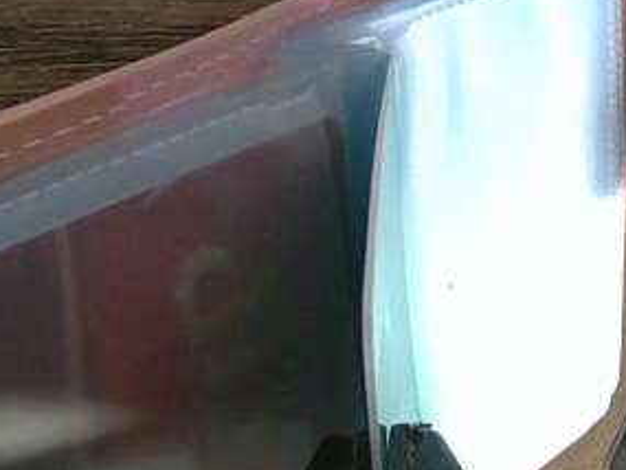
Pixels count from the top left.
Report the depth value at point (260,244). -> 100 millimetres
Point (1,442) nearer to the lens than point (501,77)? Yes or no? -> Yes
Compare the depth of point (73,42) and point (262,466). Which is farther? -> Point (262,466)
How far into the scene is point (238,405), counting from the camera? -> 105 millimetres
Point (466,135) — depth? -> 119 millimetres
How far from point (238,405) is point (260,244)? -> 20 millimetres
